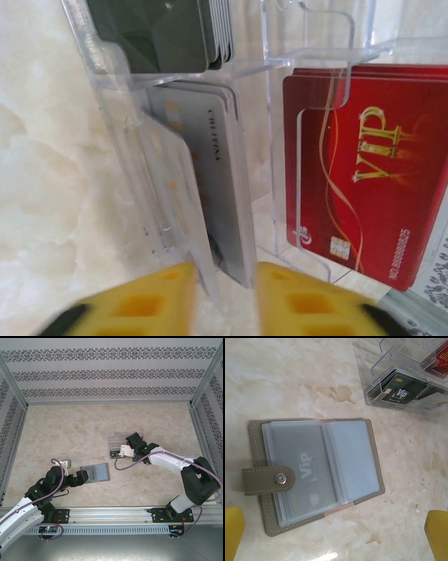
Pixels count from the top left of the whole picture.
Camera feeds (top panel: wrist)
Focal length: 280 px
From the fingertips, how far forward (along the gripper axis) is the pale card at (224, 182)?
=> 16 mm or so.
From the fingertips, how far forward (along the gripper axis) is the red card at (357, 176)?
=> 20 mm or so.
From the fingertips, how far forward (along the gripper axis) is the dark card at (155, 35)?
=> 20 mm or so.
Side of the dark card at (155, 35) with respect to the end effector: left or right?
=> Left, judging by the image.
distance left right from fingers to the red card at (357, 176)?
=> From here, 48 mm to the right.
